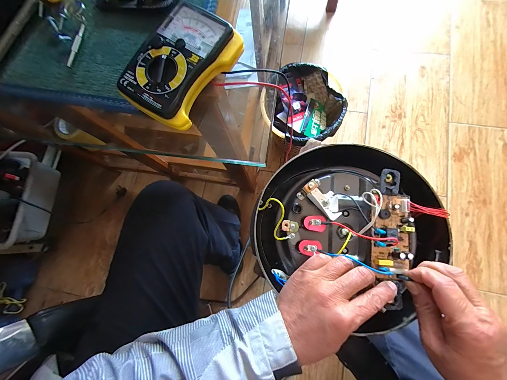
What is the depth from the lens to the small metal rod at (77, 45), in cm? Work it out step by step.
Opposite edges: (83, 23), (67, 67)
Physical size parallel to the image plane ≈ 5.4 cm
Size in the image = √((83 - 67)² + (67 - 23)²) = 47 px
Focal length ≈ 230 px
Distance from the camera = focal length · physical size / size in the image = 230 · 5.4 / 47 = 26.4 cm
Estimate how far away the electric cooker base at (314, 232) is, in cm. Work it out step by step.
Opposite edges: (280, 167), (450, 263)
Physical size parallel to the image plane ≈ 28.0 cm
Size in the image = √((450 - 280)² + (263 - 167)²) = 195 px
Distance from the camera = focal length · physical size / size in the image = 230 · 28.0 / 195 = 33.0 cm
